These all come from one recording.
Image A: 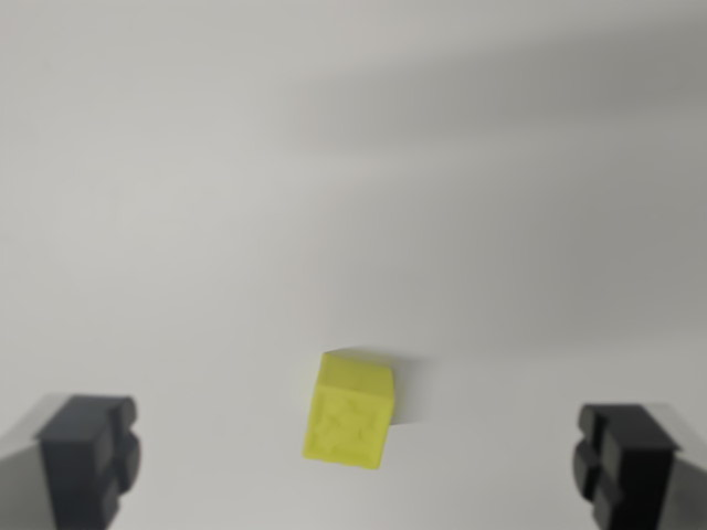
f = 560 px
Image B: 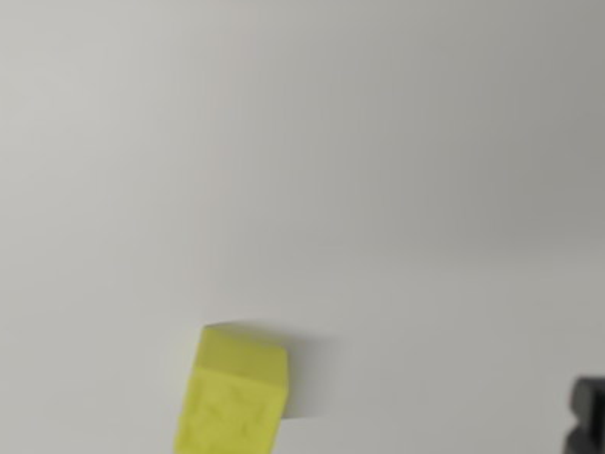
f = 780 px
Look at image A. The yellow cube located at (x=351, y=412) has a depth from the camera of fifteen inches.
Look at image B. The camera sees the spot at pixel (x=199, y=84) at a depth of seventeen inches.
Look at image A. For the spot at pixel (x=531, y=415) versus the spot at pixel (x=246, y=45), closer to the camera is the spot at pixel (x=246, y=45).
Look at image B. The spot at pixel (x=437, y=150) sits eighteen inches from the camera.
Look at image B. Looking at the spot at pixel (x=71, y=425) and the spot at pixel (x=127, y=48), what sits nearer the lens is the spot at pixel (x=127, y=48).
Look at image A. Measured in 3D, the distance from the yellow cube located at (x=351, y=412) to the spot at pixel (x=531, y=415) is six inches.
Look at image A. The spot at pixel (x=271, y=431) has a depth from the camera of seventeen inches.
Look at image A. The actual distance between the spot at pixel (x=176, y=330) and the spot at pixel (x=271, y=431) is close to four inches.
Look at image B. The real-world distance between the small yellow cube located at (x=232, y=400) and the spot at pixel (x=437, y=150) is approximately seven inches.
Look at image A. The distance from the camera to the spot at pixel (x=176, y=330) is sixteen inches.
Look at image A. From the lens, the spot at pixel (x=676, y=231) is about sixteen inches away.
